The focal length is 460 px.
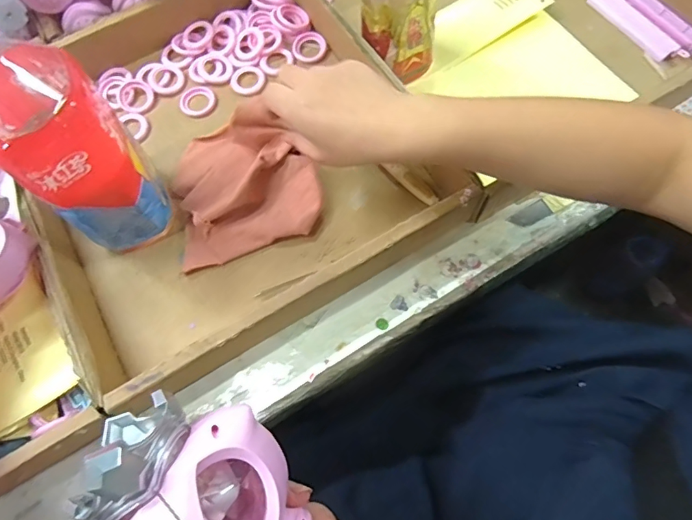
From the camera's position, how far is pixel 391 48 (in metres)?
0.446

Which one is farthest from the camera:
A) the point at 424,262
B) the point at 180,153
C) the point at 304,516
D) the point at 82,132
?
the point at 180,153

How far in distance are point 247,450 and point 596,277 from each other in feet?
3.583

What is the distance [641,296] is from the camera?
1.081m

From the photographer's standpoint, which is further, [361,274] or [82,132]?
[361,274]

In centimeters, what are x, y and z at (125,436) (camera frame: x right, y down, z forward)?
(-13.5, 10.8, 28.4)

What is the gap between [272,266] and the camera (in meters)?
0.428

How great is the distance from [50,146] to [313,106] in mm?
180

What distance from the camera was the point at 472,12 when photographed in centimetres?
52.0

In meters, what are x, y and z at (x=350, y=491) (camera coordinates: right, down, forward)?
(0.005, 0.216, 0.431)

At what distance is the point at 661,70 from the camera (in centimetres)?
48.9

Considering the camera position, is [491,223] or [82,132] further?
[491,223]

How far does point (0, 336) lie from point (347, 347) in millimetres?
284

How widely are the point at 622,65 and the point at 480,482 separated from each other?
1.484 feet

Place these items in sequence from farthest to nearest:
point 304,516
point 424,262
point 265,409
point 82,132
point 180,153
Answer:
point 180,153 → point 424,262 → point 265,409 → point 82,132 → point 304,516

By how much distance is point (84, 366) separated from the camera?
34.9 centimetres

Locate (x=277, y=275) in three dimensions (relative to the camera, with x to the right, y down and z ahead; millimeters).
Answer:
(-63, 14, 424)

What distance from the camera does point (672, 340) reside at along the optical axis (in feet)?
1.495

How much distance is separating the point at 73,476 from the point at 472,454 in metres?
0.350

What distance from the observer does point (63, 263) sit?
1.302 feet

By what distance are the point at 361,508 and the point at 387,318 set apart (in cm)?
17.8

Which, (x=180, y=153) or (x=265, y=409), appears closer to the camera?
(x=265, y=409)

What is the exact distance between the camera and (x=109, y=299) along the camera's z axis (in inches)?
16.64
